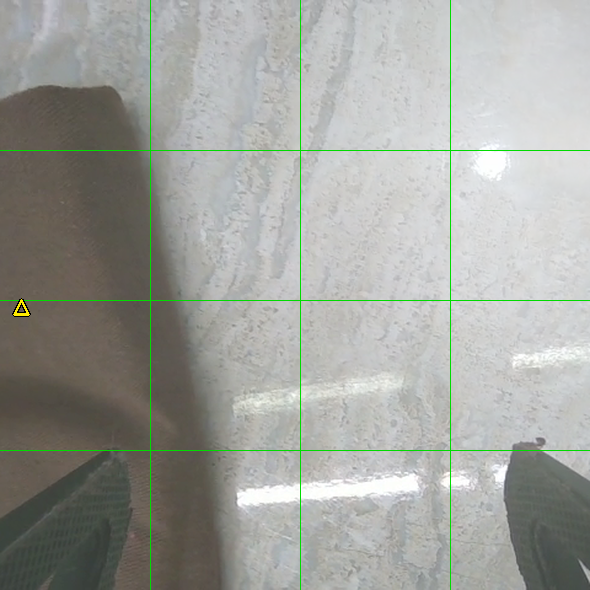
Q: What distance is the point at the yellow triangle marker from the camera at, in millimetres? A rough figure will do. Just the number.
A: 181
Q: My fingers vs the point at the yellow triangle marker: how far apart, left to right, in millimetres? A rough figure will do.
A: left 111
